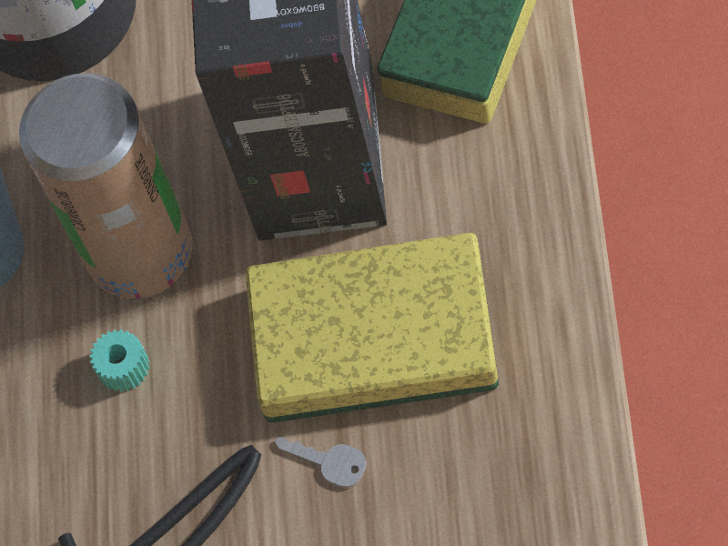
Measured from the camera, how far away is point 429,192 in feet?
3.695

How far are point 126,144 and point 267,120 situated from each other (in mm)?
63

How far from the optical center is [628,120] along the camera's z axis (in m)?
1.940

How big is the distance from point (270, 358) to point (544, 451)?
0.133 m

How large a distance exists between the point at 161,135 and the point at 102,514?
198mm

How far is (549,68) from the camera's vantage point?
1.147 metres

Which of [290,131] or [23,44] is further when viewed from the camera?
[23,44]

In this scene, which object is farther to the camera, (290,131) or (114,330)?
(114,330)

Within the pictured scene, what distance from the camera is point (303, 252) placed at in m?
1.121

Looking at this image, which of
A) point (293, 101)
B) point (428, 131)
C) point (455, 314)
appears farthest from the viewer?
point (428, 131)

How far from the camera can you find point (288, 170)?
106.3 centimetres

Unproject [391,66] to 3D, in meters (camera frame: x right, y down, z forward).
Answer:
(0.013, -0.100, 1.125)

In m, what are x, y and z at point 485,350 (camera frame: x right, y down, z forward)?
(0.055, 0.035, 1.061)

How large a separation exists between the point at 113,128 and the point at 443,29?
0.200m

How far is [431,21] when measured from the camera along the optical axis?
1133 millimetres

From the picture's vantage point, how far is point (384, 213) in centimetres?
111.3

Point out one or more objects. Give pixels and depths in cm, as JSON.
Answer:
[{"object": "can", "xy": [106, 185], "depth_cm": 101.3}, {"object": "gear", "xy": [117, 350], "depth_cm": 110.1}]

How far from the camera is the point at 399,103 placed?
1.149 m
